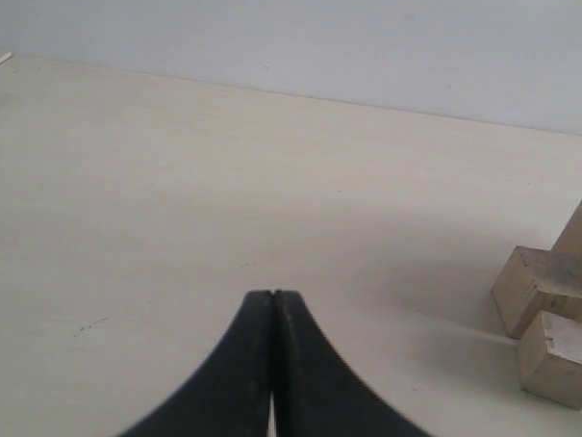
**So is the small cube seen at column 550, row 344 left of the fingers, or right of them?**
Right.

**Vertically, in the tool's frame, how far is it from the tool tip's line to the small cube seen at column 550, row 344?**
11.8 cm down.

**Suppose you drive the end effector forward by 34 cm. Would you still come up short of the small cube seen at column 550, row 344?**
No.

